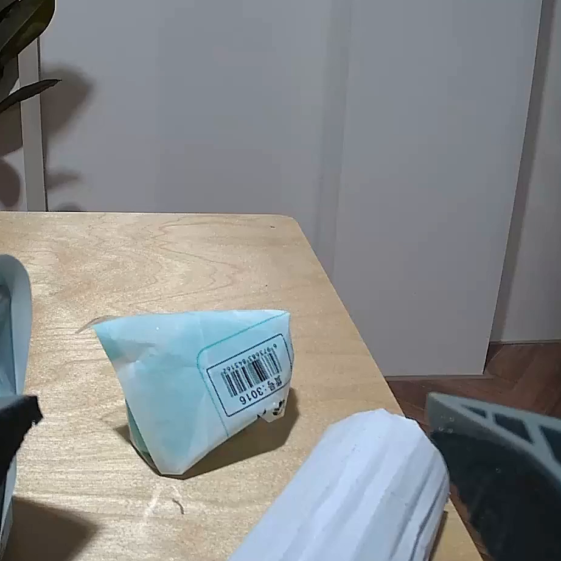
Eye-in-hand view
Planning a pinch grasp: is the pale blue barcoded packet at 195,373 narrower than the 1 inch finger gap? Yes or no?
No
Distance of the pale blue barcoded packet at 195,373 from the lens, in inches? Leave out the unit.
8.6
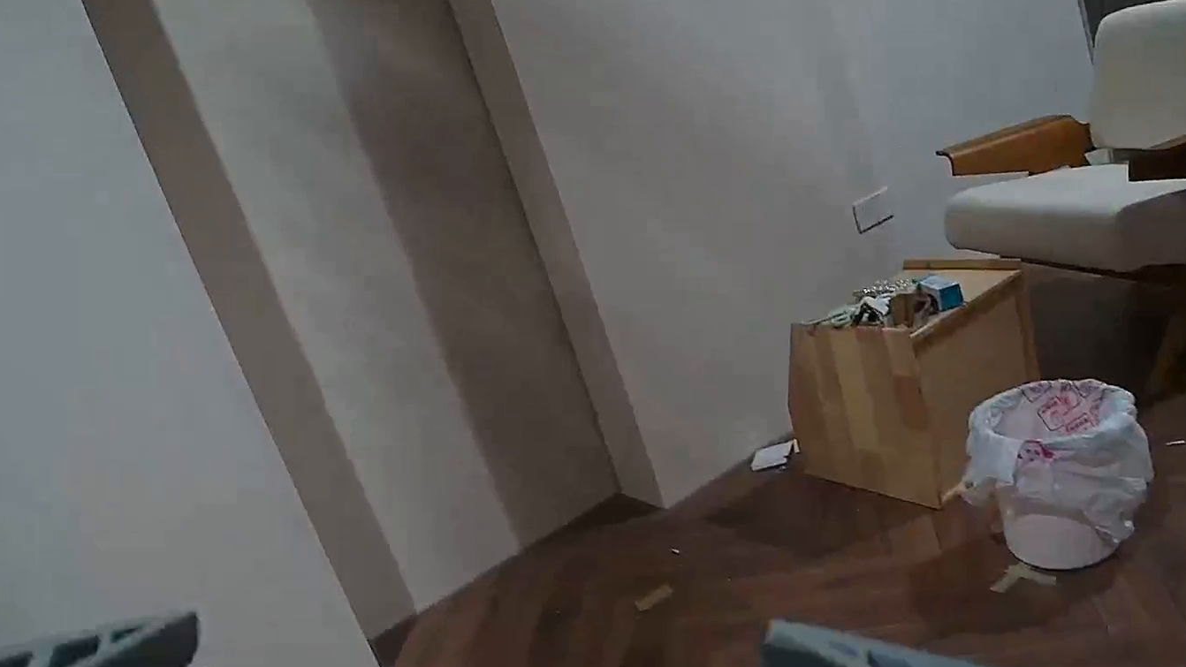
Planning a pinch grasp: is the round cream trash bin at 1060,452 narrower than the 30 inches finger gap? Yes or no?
Yes
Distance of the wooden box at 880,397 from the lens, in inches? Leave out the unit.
66.6
